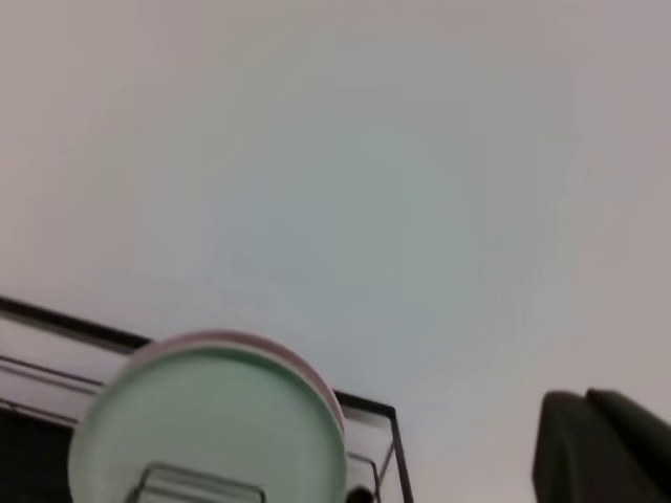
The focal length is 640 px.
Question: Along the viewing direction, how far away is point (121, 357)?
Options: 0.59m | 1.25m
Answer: 0.59m

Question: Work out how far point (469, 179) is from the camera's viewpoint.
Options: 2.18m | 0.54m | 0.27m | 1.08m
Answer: 0.54m

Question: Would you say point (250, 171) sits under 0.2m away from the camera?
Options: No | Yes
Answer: No

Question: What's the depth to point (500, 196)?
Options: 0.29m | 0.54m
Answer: 0.54m

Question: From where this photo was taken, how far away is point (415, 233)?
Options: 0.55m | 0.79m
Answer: 0.55m

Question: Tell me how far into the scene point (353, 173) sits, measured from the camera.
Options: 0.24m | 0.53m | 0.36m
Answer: 0.53m

